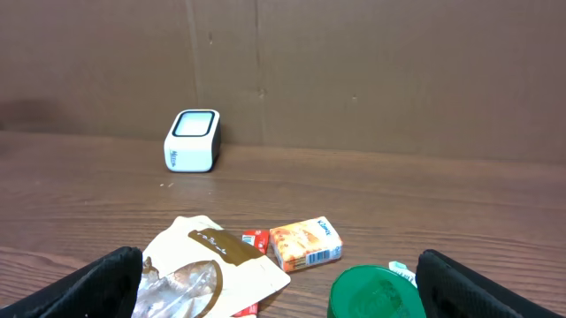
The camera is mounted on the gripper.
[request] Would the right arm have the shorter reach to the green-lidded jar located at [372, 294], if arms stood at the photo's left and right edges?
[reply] Yes.
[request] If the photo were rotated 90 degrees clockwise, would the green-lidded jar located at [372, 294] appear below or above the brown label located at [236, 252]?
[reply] Below.
